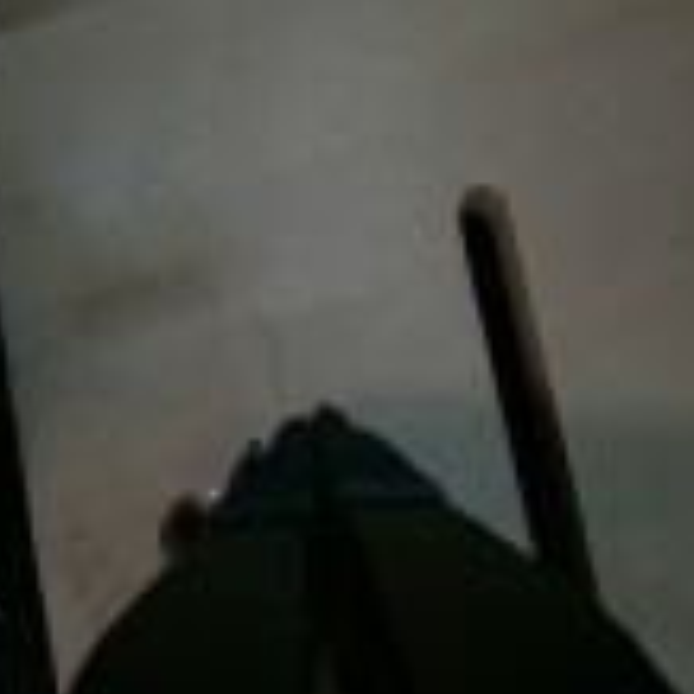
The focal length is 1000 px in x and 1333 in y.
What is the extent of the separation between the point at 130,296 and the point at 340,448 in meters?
0.04

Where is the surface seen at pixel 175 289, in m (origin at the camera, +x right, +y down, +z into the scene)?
(-0.025, -0.006, 0.142)

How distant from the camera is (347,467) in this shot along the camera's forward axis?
12.3 cm

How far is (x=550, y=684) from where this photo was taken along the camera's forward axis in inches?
3.27

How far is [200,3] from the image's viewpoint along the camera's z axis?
14.9cm

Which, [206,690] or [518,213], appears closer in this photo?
[206,690]

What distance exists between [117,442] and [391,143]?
2.03 inches

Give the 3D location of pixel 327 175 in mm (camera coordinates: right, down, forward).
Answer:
(-3, -19, 147)

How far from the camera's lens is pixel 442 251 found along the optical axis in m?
0.15

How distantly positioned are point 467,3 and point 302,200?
0.113 feet

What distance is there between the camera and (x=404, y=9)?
6.00 inches

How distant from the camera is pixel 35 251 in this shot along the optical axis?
14.0 centimetres

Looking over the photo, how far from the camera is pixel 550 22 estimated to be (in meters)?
0.15

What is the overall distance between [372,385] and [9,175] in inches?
2.25

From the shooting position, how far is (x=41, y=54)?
14.5 cm

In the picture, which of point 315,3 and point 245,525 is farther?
point 315,3

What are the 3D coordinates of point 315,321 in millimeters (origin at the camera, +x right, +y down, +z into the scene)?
(-5, -3, 144)

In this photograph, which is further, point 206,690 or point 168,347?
point 168,347

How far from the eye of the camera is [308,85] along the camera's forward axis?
0.488ft

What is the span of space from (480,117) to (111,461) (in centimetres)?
6.6

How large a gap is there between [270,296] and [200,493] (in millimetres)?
23
